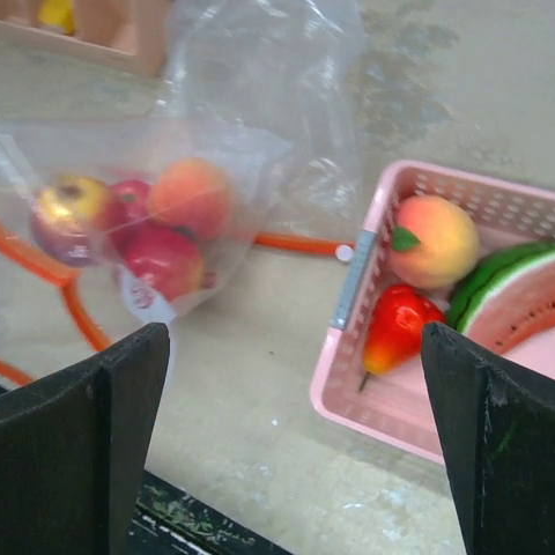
How wide should I open the fingers to get around the peach at (x=435, y=243) in cm? Number only.
Answer: 6.9
The watermelon slice at (x=525, y=289) — depth in cm? Number only.
Answer: 34.3
Could you estimate how far the peach at (x=435, y=243) is from the camera in cm? Number only.
Answer: 34.2
what is distance of the red pepper to the camera
Measure in cm. Number only.
Answer: 36.0
